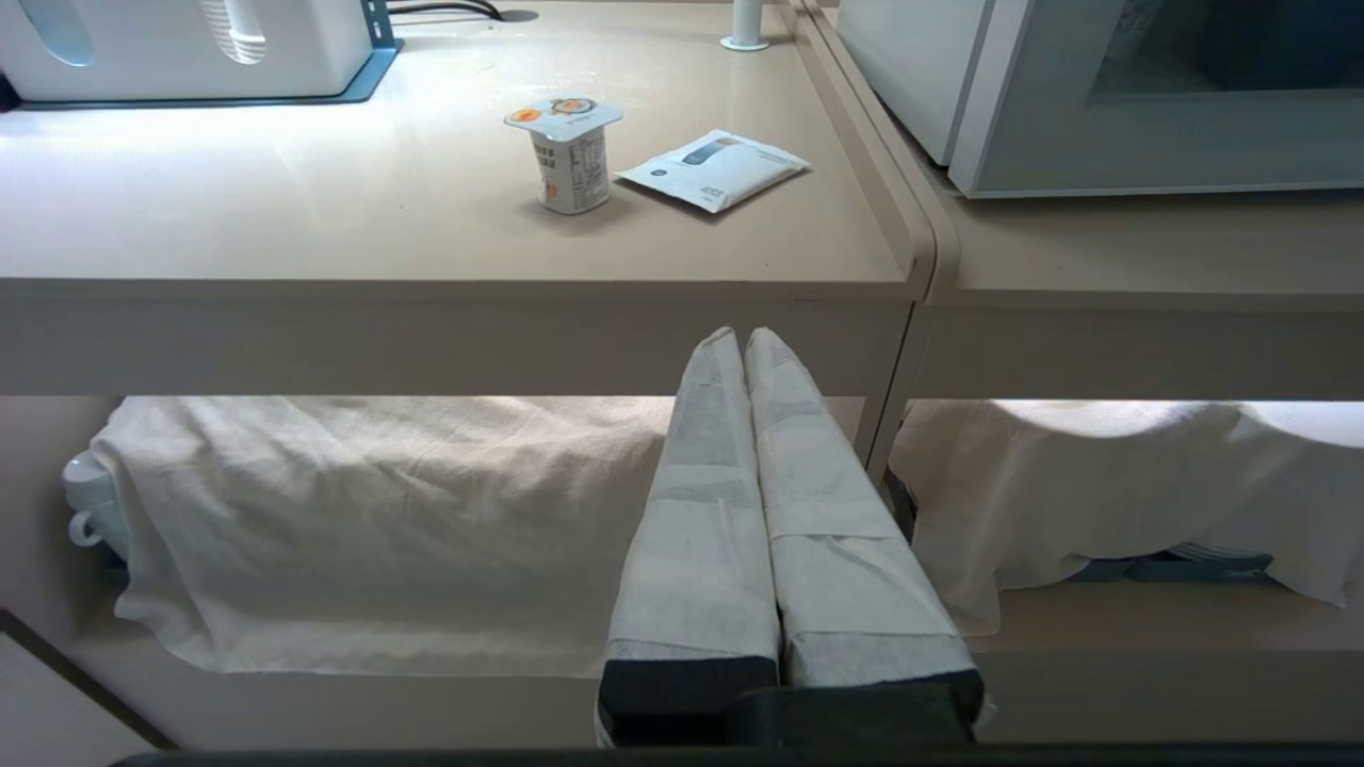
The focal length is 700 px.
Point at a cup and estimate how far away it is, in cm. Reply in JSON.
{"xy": [567, 153], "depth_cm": 45.2}
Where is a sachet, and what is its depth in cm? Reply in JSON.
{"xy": [714, 169], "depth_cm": 52.6}
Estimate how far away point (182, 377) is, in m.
0.47
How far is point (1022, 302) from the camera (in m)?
0.44
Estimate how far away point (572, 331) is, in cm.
44.9
